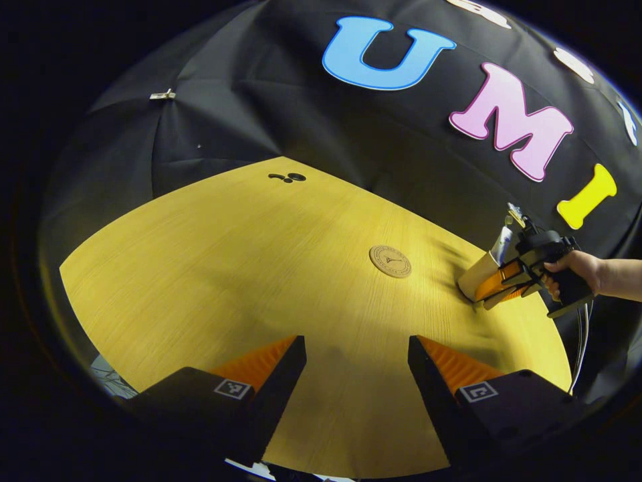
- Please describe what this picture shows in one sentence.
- The picture shows a wide-angle view of a yellow tabletop with a round brown disc on it, set before a black backdrop bearing colourful letters, while a person at the right uses a hand-held gripper.
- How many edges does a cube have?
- A cube has twelve edges.
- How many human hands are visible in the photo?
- One human hand is visible in the photo.
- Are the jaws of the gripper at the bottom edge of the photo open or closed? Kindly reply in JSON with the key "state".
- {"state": "open"}
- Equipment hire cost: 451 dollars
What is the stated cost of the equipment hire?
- The stated cost of the equipment hire is 451 dollars.
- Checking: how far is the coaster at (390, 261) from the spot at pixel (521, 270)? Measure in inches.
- 9.7 inches
